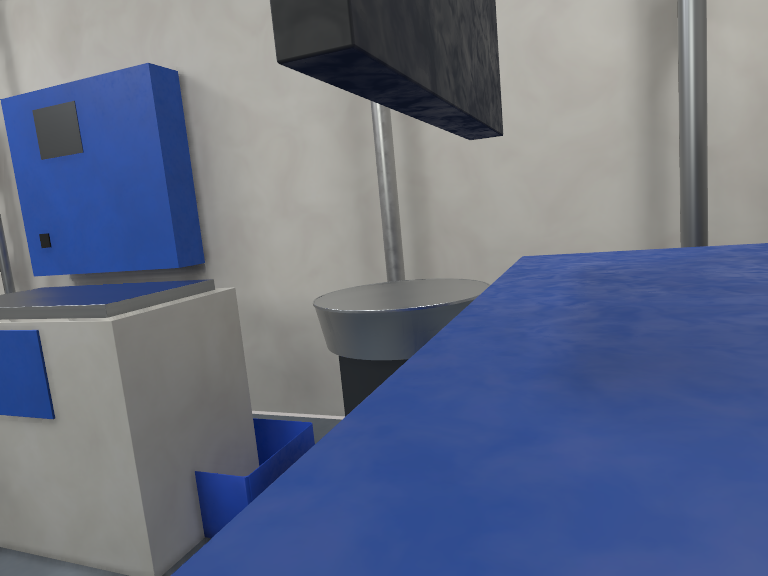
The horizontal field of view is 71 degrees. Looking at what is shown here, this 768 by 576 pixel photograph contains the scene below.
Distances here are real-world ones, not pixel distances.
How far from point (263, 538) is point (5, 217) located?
16.858ft

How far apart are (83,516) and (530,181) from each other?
2527mm

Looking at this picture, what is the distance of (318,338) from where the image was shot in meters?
3.43

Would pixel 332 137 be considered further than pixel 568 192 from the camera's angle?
Yes

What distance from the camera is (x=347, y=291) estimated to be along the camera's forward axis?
1.97 meters

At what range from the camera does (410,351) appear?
5.161ft

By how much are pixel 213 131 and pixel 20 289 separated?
7.649 feet

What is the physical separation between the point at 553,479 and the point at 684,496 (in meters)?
0.04

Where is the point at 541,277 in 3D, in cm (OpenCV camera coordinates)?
(21.6, -1.4, 73.4)

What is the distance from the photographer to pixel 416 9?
0.40 m

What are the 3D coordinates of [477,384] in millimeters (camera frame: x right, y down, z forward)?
(58, 59, 329)

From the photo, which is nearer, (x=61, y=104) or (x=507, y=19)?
(x=507, y=19)

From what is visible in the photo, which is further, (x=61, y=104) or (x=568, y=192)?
(x=61, y=104)

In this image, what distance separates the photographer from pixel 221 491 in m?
2.18

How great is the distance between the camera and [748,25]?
2363 millimetres

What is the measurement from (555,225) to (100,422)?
2.26 m

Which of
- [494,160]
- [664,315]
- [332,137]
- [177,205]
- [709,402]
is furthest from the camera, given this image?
[177,205]

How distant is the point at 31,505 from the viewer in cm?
219.9

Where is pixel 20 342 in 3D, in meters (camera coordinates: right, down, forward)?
(-1.384, 0.207, 2.037)

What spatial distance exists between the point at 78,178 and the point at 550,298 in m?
3.82

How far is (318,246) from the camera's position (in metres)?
3.32

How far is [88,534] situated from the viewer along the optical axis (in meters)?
2.10

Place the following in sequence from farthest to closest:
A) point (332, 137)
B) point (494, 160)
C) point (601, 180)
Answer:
point (332, 137), point (494, 160), point (601, 180)
